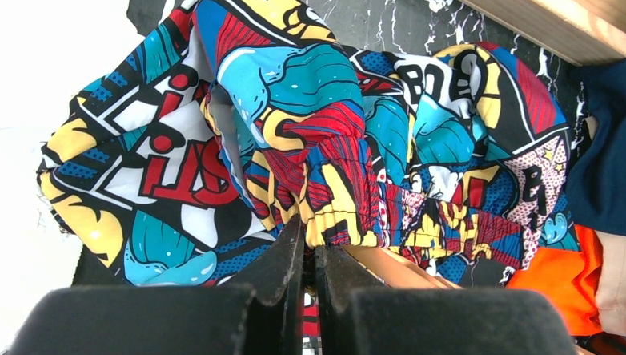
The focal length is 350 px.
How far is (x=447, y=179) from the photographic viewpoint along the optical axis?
0.286m

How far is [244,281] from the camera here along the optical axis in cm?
7.8

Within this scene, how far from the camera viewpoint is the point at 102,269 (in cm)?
28.6

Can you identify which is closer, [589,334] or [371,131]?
[371,131]

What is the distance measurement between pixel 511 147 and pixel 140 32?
299 mm

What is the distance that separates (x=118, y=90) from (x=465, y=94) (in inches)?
10.10

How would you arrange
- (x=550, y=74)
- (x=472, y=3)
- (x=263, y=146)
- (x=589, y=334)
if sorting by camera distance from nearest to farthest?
(x=263, y=146) < (x=472, y=3) < (x=550, y=74) < (x=589, y=334)

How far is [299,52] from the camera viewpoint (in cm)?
16.1

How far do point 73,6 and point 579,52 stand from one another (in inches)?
16.53

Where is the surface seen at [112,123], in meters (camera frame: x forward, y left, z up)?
(0.208, 0.121, 0.032)

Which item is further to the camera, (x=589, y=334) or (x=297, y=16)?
(x=589, y=334)

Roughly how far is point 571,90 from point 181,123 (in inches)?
15.38

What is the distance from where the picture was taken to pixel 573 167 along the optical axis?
38.3 centimetres

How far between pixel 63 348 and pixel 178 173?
22.3 cm

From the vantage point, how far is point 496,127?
27.3cm

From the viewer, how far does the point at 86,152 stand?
0.211 meters

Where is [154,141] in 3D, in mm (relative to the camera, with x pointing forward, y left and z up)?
(226, 104, 23)

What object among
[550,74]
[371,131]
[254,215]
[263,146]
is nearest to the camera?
[263,146]

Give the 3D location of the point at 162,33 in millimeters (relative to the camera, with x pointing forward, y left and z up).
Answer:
(195, 85, 81)

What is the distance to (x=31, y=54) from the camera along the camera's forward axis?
0.212 m

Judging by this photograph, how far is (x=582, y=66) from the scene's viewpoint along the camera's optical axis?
13.63 inches

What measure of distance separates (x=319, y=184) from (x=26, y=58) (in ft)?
0.701

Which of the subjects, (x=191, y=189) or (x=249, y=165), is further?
(x=191, y=189)
